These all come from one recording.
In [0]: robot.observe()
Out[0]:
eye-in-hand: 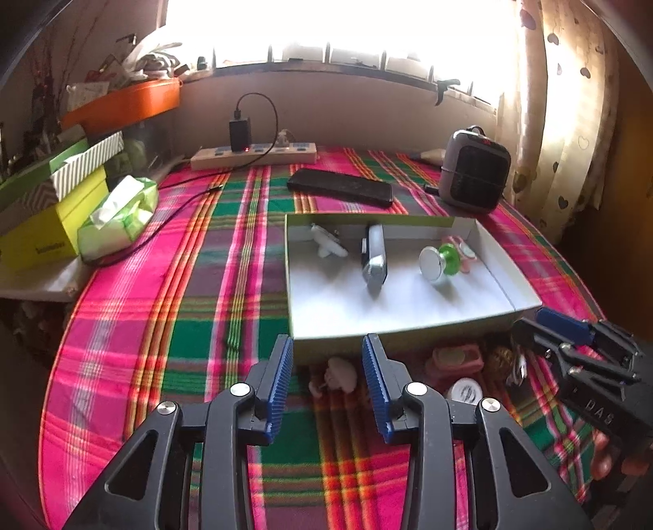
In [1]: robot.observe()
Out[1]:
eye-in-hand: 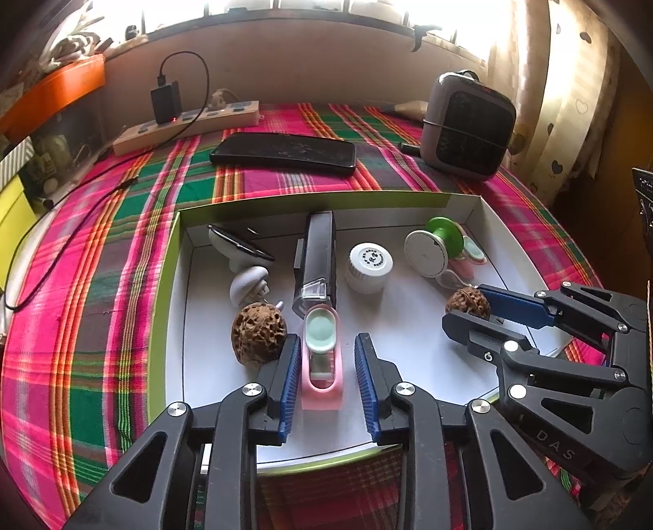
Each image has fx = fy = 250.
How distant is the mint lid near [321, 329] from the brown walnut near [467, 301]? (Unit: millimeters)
around 86mm
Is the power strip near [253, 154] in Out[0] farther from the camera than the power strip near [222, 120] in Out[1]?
yes
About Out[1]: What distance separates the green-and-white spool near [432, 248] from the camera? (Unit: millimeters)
around 148mm
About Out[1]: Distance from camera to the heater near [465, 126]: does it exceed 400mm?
no
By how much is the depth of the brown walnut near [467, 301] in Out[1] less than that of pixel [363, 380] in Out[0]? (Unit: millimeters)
37mm
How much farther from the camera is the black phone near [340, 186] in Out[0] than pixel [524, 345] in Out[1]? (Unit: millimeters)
269mm
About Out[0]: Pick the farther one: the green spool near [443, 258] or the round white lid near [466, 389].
the green spool
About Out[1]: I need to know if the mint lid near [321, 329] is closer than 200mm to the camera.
yes
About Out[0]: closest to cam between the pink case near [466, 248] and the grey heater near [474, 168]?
the pink case
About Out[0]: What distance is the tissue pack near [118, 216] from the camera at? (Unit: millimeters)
around 221mm
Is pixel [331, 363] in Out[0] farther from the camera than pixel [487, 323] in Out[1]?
yes
